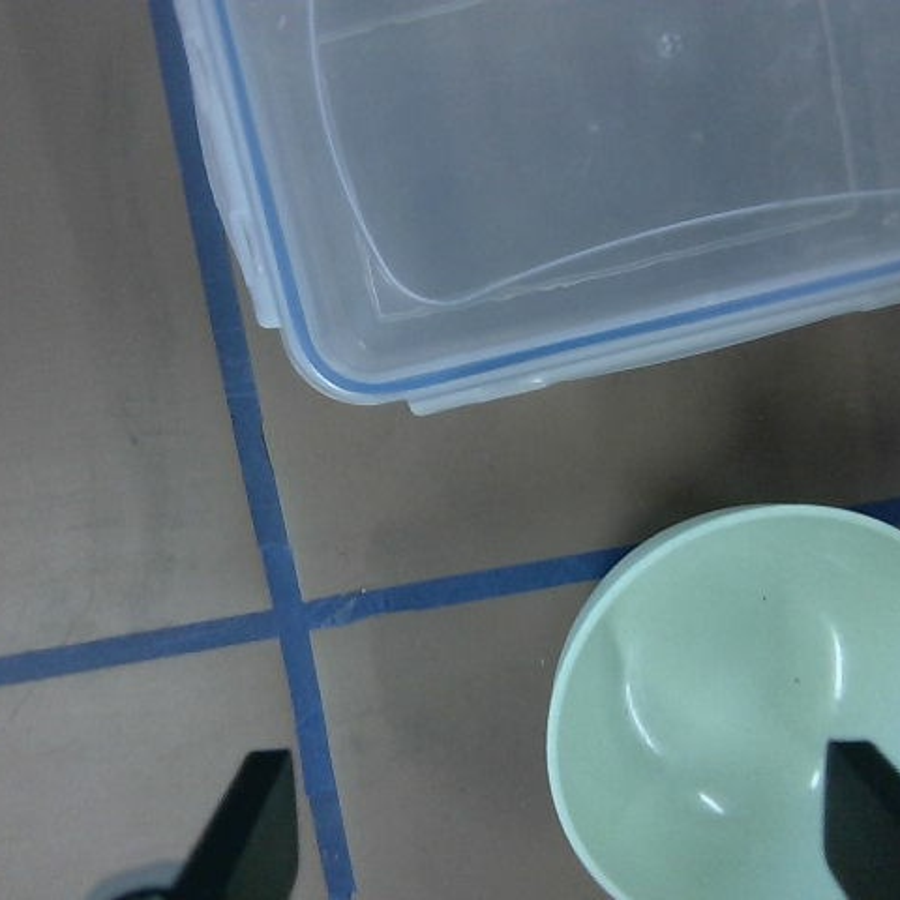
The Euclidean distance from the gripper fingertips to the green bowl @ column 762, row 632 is 11.2 centimetres.
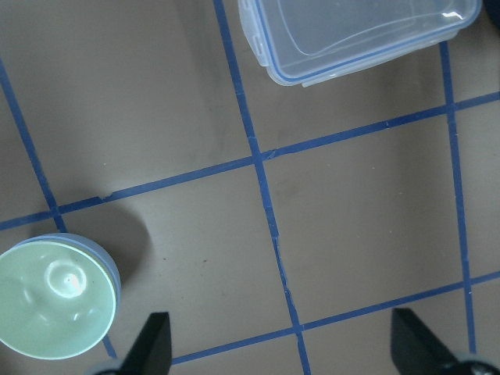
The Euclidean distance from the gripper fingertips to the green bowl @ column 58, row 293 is 37.7 centimetres.
